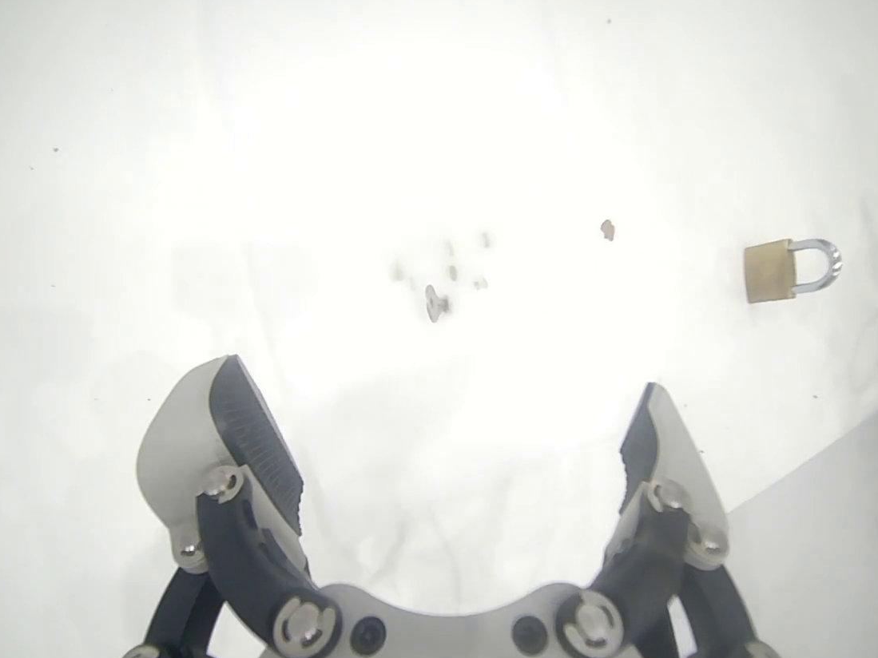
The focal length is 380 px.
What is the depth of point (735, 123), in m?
0.289
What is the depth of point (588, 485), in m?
0.259
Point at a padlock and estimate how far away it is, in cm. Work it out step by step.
Position in the image: (768, 267)
Opposite edges: (790, 239), (796, 295)
Size in pixels = sqrt((796 - 790)**2 + (295 - 239)**2) = 56 px
Actual size ~ 4.1 cm
Distance = focal length * actual size / size in pixels = 380 * 4.1 / 56 = 27.8 cm
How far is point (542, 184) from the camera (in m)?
0.237
